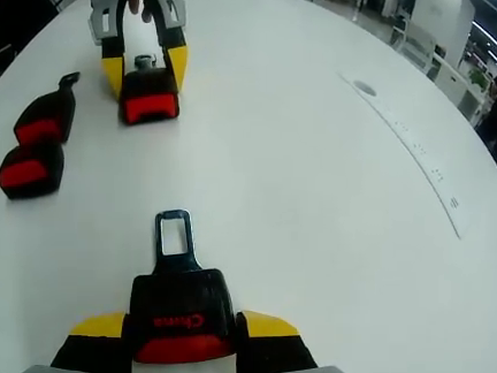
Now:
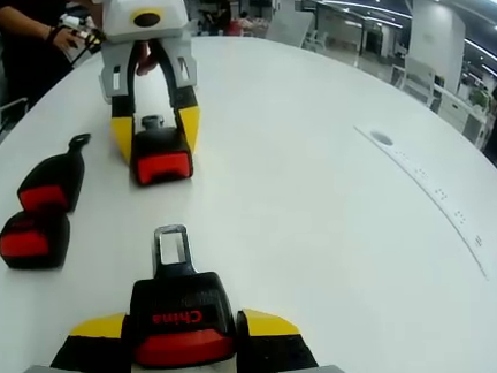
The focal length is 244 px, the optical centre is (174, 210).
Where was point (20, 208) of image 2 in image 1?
[16, 144]
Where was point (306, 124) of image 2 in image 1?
[292, 67]
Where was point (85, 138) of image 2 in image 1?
[75, 77]
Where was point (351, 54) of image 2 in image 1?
[350, 9]
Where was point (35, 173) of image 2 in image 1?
[28, 111]
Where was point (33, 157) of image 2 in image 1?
[25, 98]
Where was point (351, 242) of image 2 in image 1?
[324, 175]
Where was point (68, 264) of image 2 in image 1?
[63, 188]
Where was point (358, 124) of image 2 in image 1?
[345, 74]
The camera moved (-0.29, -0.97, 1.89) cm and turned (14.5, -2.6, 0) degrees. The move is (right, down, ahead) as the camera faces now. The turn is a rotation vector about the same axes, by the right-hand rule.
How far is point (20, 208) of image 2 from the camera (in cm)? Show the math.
Match in image 1: (16, 144)
Lens distortion: too large to triangulate
Depth: about 20.4 cm
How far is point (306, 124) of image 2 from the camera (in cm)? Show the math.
Match in image 1: (292, 67)
Lens distortion: too large to triangulate
Depth: about 28.4 cm
